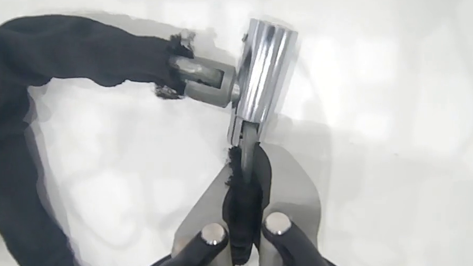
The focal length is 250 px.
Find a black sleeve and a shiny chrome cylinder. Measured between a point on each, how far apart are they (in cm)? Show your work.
Black sleeve: at (32, 50), depth ≈ 8.5 cm
Shiny chrome cylinder: at (269, 44), depth ≈ 8.6 cm
Offset in the image plane ≈ 8.4 cm
Depth offset = 8.6 − 8.5 = 0.1 cm
Distance = √(offset in the image plane² + depth offset²) = √(8.4² + 0.1²) = 8.4 cm
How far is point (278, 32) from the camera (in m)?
0.085
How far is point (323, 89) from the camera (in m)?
0.103
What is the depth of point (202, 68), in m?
0.087
